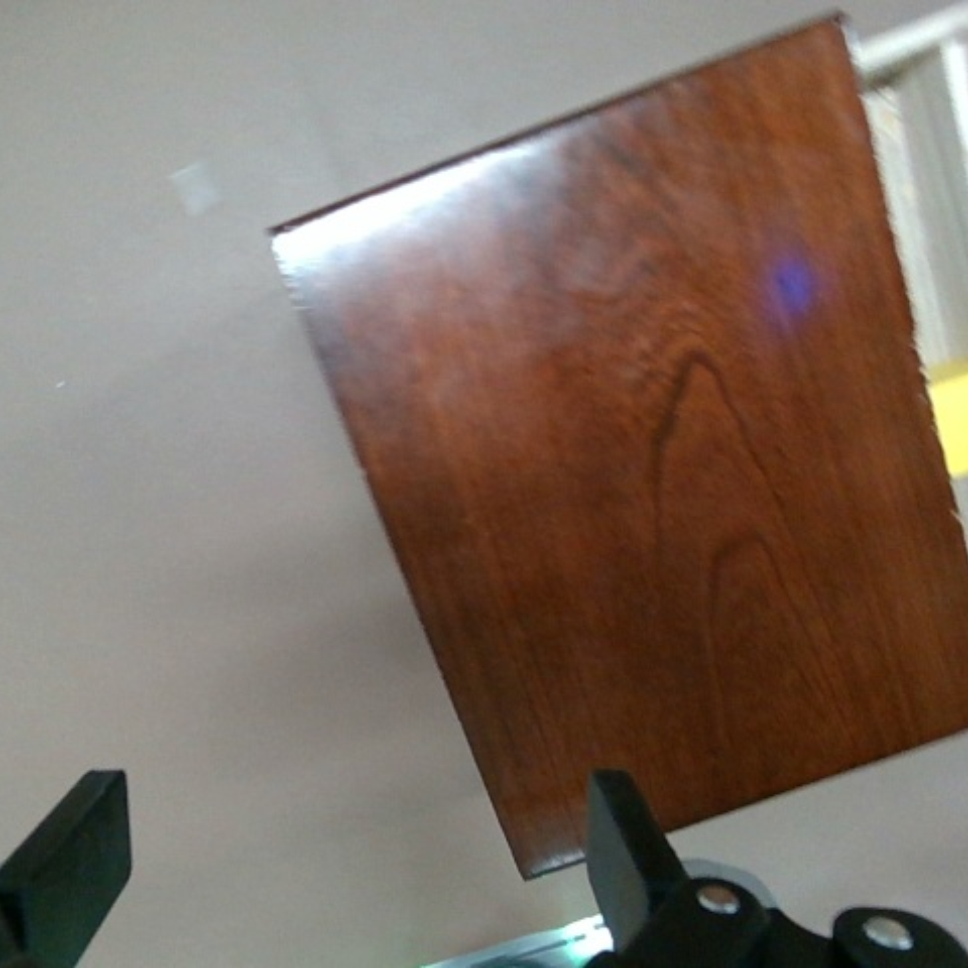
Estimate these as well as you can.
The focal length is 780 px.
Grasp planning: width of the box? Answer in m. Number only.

0.25

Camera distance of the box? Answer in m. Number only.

0.36

